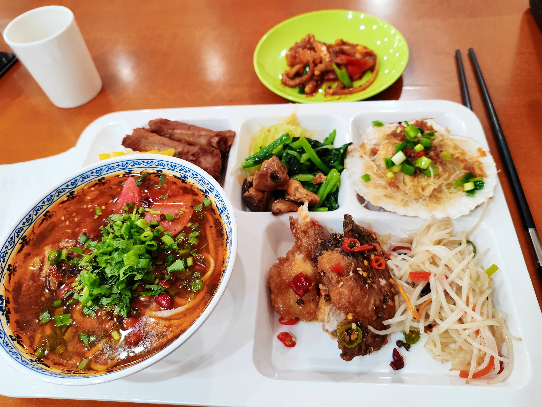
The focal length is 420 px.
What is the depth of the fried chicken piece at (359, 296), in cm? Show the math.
Endpoints: (347, 213), (358, 355)
Physical size ≈ 9.4 cm
Size in the image = √((358 − 347)² + (355 − 213)²) = 142 px
Depth = focal length × physical size / size in the image = 420 × 9.4 / 142 = 27.8 cm
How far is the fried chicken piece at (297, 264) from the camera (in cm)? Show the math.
Endpoints: (303, 204), (290, 320)
Physical size ≈ 8.1 cm
Size in the image = √((303 − 290)² + (320 − 204)²) = 117 px
Depth = focal length × physical size / size in the image = 420 × 8.1 / 117 = 29.1 cm
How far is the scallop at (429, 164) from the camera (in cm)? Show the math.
Endpoints: (346, 168), (496, 168)
Physical size ≈ 11.6 cm
Size in the image = 496 − 346 = 150 px
Depth = focal length × physical size / size in the image = 420 × 11.6 / 150 = 32.5 cm
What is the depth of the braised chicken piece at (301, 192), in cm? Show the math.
Endpoints: (286, 188), (319, 198)
Physical size ≈ 2.7 cm
Size in the image = √((319 − 286)² + (198 − 188)²) = 34 px
Depth = focal length × physical size / size in the image = 420 × 2.7 / 34 = 33.4 cm
